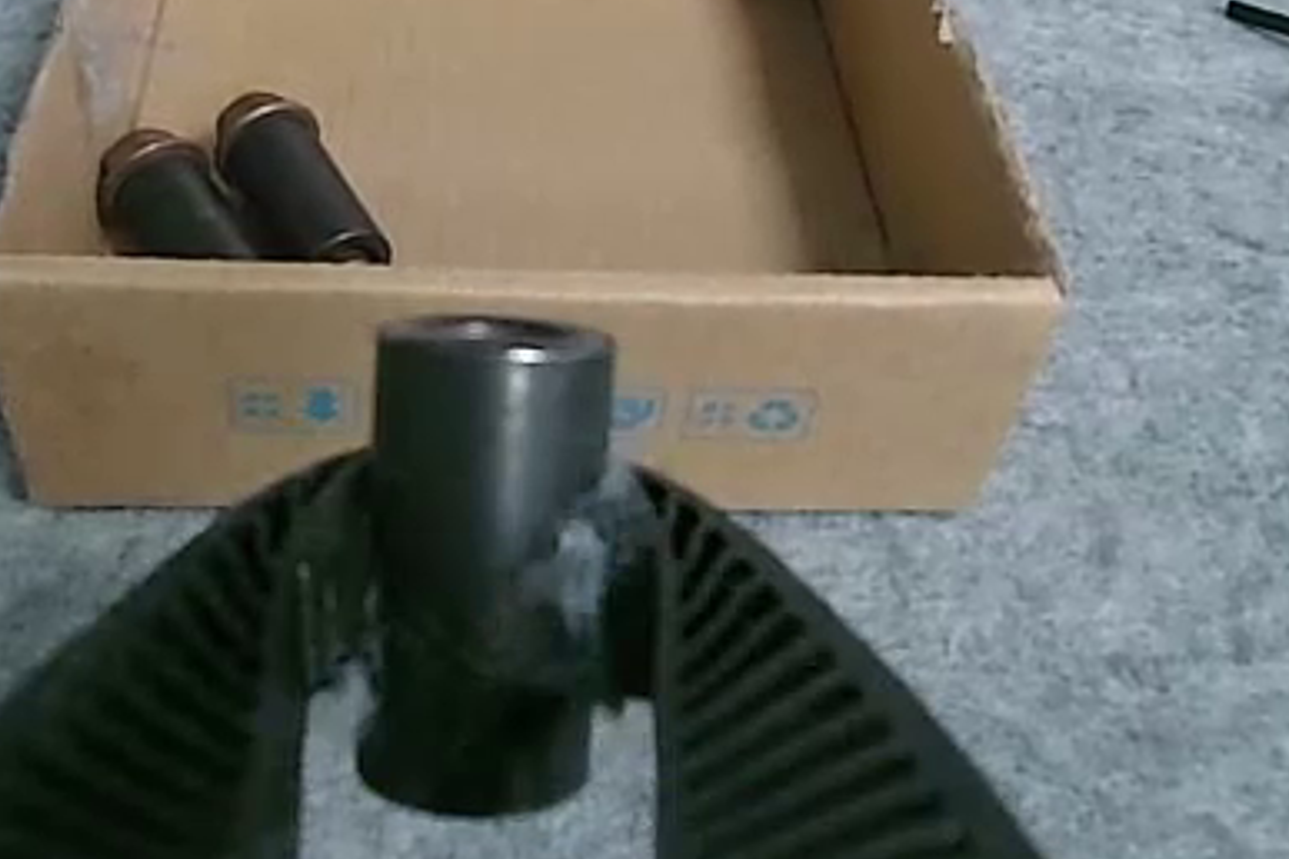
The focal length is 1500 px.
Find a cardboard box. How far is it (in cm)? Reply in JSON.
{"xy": [624, 48], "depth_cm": 32.8}
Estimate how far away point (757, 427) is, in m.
0.225
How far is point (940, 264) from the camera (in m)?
0.261
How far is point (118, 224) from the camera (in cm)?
26.0
